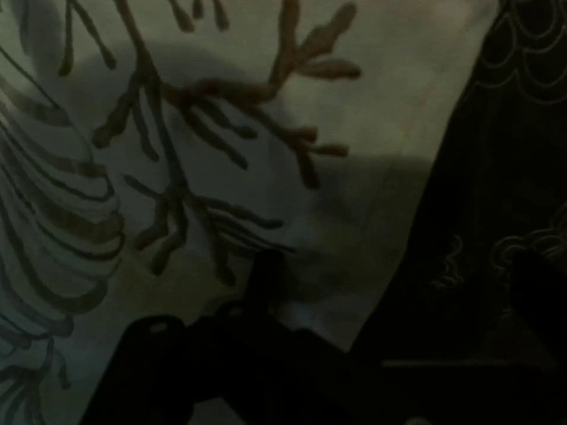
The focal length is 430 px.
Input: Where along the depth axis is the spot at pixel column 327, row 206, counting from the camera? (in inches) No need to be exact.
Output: 6 inches
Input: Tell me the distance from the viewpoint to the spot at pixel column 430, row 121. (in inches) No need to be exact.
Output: 5 inches
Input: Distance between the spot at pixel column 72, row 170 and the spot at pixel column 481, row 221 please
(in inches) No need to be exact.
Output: 6 inches
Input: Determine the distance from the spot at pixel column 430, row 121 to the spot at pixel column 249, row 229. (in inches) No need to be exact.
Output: 3 inches
